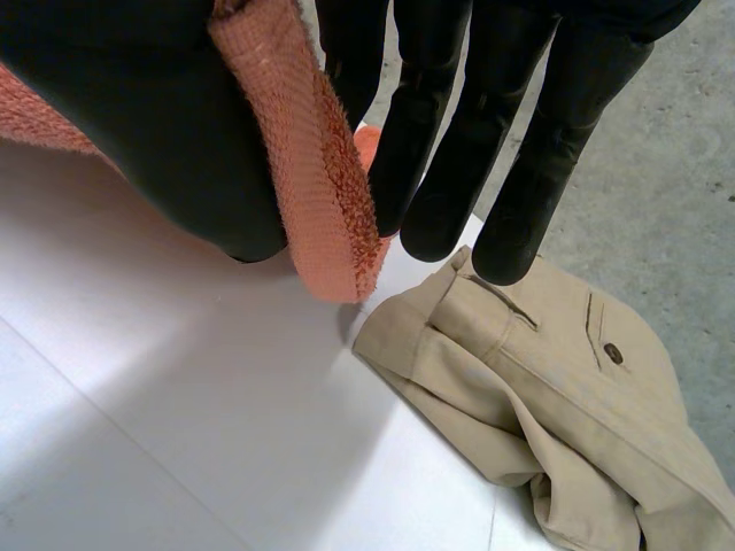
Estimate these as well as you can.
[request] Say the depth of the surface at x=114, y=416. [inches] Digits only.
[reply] 5.9
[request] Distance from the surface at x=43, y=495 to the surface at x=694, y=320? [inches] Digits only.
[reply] 27.0
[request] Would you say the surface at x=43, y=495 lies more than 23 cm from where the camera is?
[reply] no
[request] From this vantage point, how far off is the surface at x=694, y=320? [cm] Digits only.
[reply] 57.7
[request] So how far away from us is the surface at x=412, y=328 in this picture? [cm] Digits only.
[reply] 24.9
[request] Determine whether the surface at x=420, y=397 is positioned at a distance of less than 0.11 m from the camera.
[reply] no
